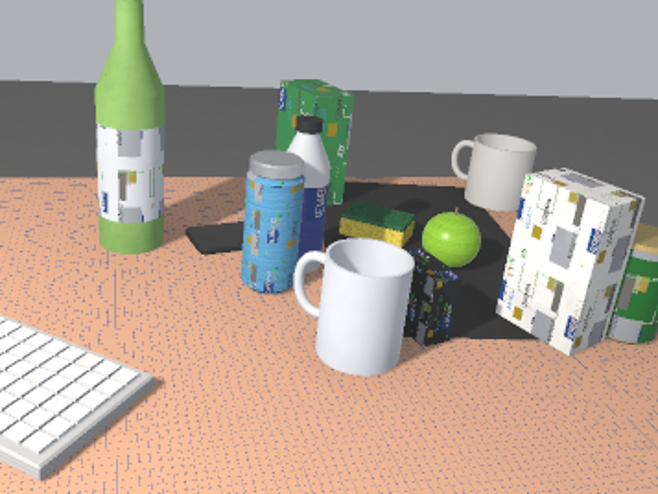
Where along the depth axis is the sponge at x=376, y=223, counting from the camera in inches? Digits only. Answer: 35.8
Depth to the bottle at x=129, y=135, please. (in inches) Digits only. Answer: 30.1
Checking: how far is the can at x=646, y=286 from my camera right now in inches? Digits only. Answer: 28.5
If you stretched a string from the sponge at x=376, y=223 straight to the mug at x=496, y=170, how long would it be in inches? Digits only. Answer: 9.6
